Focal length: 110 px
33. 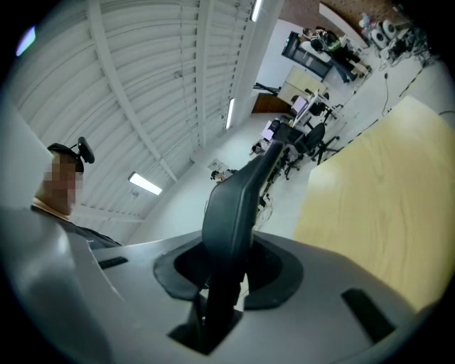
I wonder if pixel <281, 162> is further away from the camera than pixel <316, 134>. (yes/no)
Yes.
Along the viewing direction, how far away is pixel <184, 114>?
Approximately 2.16 metres.
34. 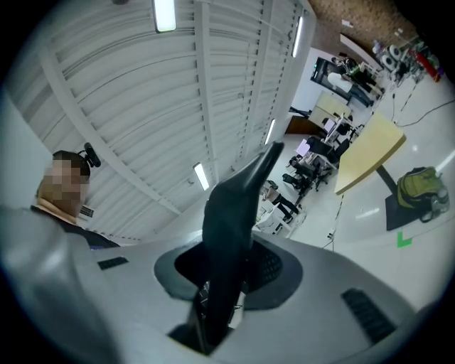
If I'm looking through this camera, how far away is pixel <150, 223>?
Approximately 2.74 metres.
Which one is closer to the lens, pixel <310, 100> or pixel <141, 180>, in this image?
Pixel <141, 180>.
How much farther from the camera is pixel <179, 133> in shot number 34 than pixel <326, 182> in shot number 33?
1.43 metres.
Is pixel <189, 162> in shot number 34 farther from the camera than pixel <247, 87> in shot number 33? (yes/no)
No.
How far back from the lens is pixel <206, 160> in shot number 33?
Approximately 3.74 metres.
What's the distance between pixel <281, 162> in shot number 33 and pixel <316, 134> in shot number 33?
Approximately 1.34 metres.
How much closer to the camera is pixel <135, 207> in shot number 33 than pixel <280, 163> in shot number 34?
2.10 metres.
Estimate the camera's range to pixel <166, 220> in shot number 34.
Approximately 3.26 metres.
